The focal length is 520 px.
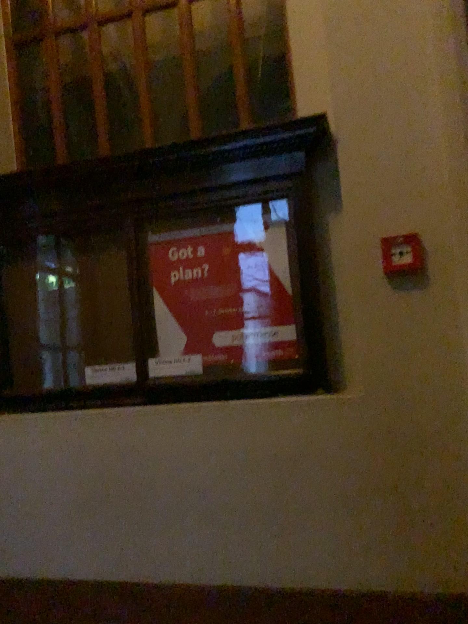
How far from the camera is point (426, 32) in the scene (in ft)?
6.09

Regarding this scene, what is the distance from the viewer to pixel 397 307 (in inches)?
76.8

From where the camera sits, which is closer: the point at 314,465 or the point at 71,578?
the point at 314,465

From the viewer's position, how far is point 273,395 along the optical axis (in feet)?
6.84

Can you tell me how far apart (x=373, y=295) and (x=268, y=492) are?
898mm

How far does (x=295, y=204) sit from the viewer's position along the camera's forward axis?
2172mm

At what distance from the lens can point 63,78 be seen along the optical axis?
2740 mm

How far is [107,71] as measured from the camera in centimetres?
270

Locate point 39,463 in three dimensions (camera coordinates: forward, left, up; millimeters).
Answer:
(2365, 888, -723)

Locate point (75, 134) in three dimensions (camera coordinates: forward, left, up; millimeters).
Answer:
(2734, 833, 906)

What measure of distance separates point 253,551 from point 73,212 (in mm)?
1654

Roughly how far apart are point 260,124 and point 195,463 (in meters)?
1.50

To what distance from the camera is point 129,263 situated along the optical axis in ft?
7.50

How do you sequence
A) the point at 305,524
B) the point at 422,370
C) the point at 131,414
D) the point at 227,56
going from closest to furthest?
1. the point at 422,370
2. the point at 305,524
3. the point at 131,414
4. the point at 227,56

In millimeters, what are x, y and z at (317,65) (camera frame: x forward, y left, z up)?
(2172, -353, 1007)

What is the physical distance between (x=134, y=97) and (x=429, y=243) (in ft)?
5.50

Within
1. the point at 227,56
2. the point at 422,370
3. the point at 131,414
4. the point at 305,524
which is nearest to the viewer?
the point at 422,370

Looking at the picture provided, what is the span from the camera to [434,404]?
1.92m

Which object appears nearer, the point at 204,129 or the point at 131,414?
the point at 131,414

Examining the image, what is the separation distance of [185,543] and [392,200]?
1638 mm

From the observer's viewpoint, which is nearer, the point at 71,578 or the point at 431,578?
the point at 431,578

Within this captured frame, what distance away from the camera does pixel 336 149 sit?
2033 millimetres

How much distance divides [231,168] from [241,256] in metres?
0.37
